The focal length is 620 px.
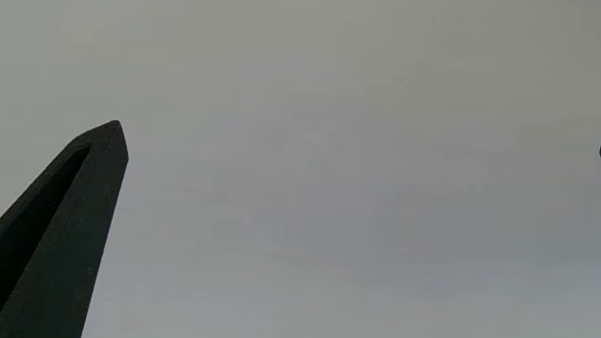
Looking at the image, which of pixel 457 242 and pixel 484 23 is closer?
pixel 457 242

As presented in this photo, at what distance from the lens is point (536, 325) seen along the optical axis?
0.317 meters

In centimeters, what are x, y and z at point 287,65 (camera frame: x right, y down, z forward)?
(-1.0, -8.2, 48.9)

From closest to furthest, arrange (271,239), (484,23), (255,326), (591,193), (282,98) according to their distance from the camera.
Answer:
(255,326) → (271,239) → (591,193) → (282,98) → (484,23)

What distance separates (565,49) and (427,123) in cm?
18.5

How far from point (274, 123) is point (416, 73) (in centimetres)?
13.4

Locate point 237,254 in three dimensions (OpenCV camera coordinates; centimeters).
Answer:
(-3.5, 4.7, 34.3)

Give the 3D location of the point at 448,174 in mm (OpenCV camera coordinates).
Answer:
(97, 3, 402)

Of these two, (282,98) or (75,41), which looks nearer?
(282,98)

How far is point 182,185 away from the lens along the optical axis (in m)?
0.380

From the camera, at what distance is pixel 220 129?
1.393 ft

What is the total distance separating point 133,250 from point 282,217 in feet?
0.284

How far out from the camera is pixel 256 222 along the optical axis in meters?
0.361

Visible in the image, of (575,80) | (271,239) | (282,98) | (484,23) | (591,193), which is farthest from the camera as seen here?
(484,23)

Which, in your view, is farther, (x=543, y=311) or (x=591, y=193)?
(x=591, y=193)

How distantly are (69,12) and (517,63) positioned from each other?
1.260 feet

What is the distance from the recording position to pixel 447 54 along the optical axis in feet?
1.693

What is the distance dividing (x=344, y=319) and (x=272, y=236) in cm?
6.7

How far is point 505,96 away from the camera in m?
0.475

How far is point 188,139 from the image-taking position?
0.414 m

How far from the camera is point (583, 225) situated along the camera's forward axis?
1.227 ft

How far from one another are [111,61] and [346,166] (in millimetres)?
210

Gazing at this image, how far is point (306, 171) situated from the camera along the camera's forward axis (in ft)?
1.304
